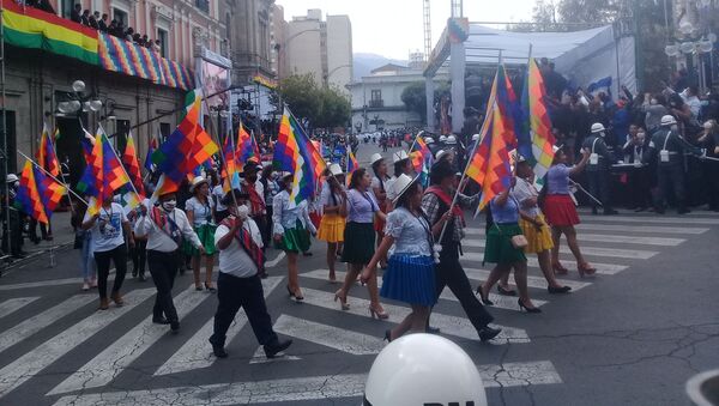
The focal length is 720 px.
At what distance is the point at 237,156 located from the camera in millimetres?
15289

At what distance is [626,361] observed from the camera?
5.98 m

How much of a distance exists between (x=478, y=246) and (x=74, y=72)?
1803cm

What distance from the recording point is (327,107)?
54969 mm

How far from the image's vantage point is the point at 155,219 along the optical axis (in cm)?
823

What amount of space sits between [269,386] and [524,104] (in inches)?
170

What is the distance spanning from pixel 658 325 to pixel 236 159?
9.43 meters

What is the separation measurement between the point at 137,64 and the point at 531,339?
78.0 ft

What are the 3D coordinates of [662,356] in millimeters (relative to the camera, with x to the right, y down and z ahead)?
(2534, 1285, 6055)

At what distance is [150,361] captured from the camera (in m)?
6.90

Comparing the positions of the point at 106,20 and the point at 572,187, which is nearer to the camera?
the point at 572,187

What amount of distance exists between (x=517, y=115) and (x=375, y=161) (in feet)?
8.32

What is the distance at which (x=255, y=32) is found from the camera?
178 ft

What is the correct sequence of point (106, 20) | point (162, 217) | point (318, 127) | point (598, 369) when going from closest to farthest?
point (598, 369) → point (162, 217) → point (106, 20) → point (318, 127)

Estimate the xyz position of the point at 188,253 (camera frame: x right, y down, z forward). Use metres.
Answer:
(-2.46, 0.73, 10.43)

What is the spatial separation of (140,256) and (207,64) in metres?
28.3

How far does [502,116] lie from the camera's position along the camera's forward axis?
7.38 meters

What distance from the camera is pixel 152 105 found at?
32688mm

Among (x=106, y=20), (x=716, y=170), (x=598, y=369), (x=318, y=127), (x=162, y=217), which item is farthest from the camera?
(x=318, y=127)

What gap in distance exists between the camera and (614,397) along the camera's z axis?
17.0 ft

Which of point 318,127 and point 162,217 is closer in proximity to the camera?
point 162,217

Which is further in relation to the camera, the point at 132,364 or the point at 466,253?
the point at 466,253

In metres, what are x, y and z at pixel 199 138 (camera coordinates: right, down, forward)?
(-1.76, -0.71, 7.93)
